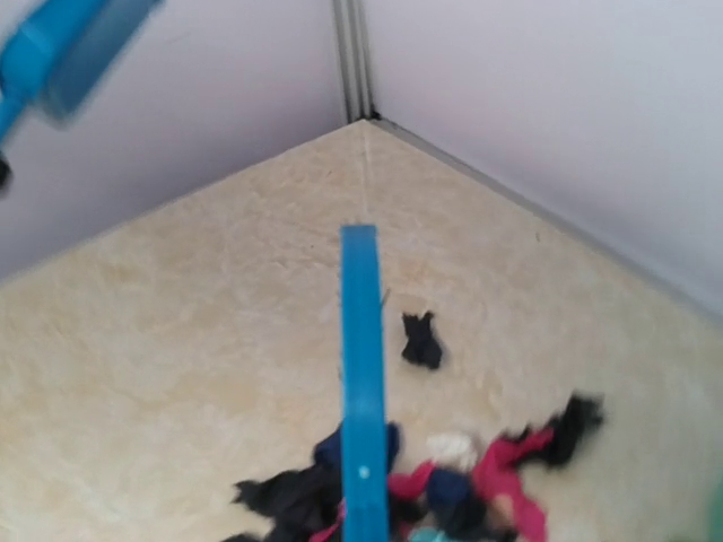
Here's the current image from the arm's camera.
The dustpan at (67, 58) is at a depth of 23 cm.
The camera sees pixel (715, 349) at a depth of 45 cm.
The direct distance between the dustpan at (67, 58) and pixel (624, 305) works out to 48 cm.
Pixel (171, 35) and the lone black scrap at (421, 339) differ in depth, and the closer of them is the lone black scrap at (421, 339).
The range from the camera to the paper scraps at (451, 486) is 36 cm.
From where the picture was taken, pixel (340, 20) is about 77 cm away.
